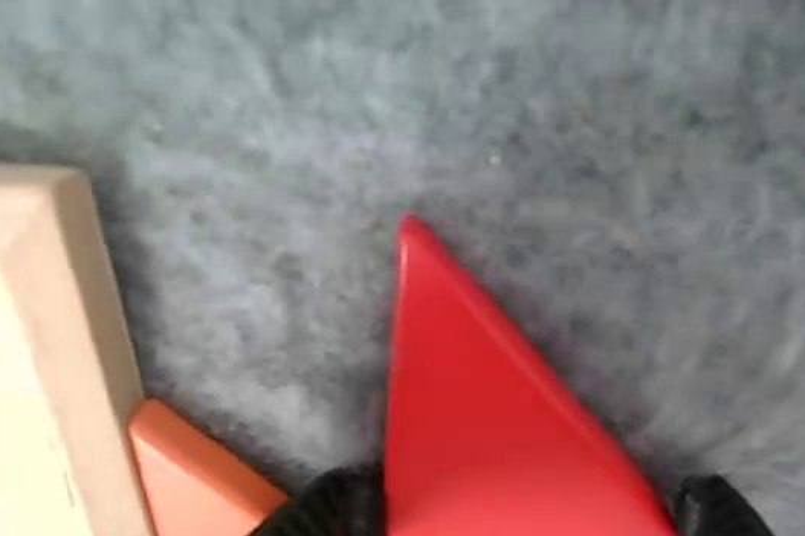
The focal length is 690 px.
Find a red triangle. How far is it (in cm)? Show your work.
Location: (521, 510)
Edges: (387, 453), (635, 468)
Size in the image = √((635 - 387)² + (468 - 453)²) = 248 px
Actual size ≈ 3.9 cm
Distance = focal length × actual size / size in the image = 690 × 3.9 / 248 = 10.9 cm
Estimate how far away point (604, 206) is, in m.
0.10
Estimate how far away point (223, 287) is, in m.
0.10
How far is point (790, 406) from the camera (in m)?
0.11
